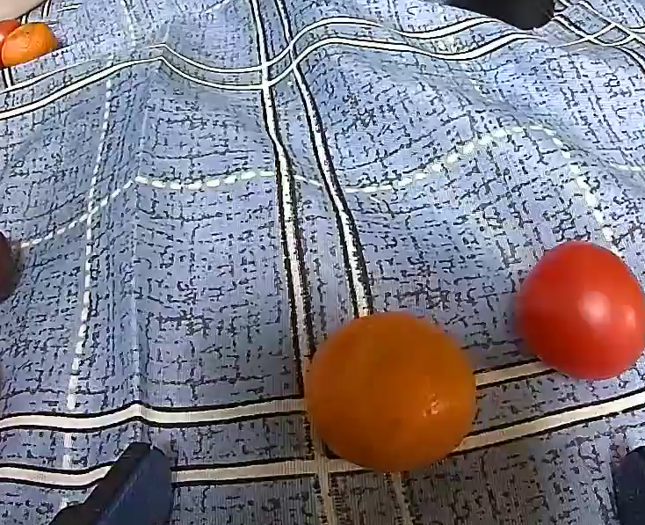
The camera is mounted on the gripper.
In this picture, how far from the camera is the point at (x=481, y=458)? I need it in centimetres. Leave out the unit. 10.7
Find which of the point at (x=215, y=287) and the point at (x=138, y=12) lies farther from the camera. point at (x=138, y=12)
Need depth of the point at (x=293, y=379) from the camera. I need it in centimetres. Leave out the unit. 12.3
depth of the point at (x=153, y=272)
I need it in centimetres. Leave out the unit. 14.3
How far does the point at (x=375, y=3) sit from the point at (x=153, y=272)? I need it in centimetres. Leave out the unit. 15.3
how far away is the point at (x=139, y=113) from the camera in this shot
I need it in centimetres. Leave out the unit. 17.5
